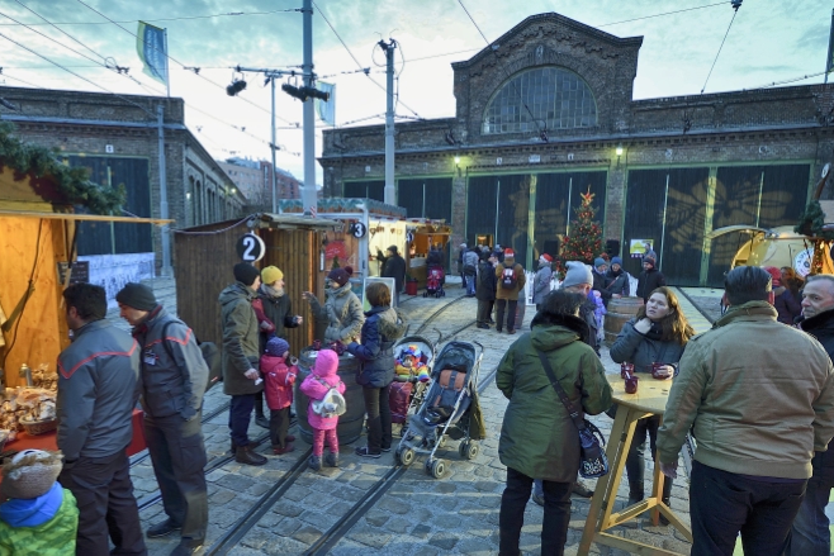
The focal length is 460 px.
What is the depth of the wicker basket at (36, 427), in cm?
379.9
